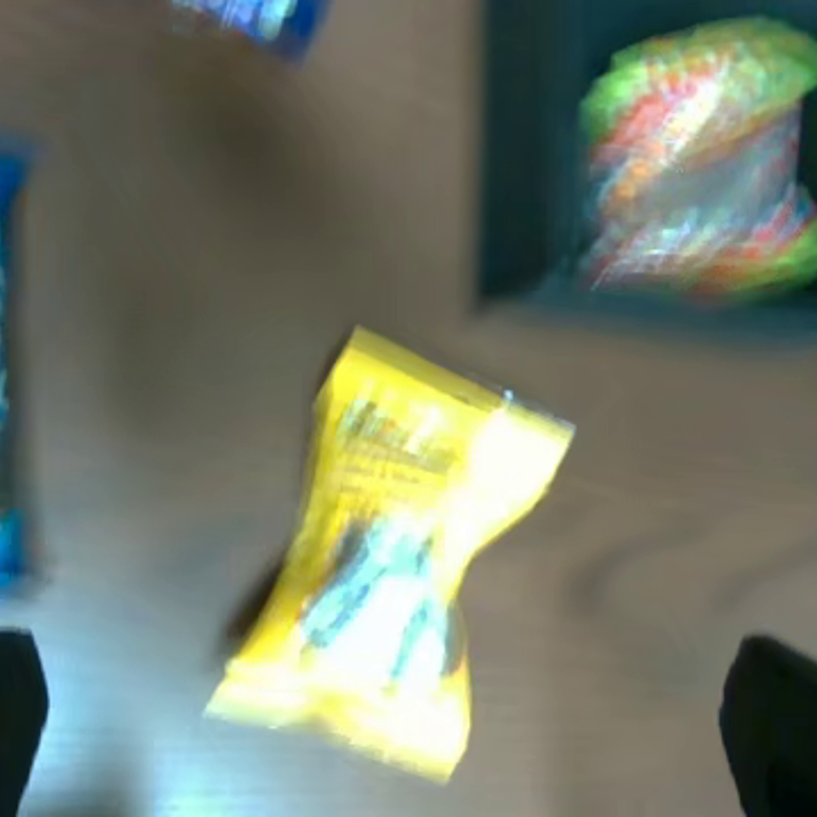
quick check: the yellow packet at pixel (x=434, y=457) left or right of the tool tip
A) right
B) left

A)

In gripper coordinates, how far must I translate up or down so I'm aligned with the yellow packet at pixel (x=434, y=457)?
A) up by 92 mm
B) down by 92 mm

B)

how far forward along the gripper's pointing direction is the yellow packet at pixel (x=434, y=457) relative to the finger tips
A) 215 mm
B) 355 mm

A)

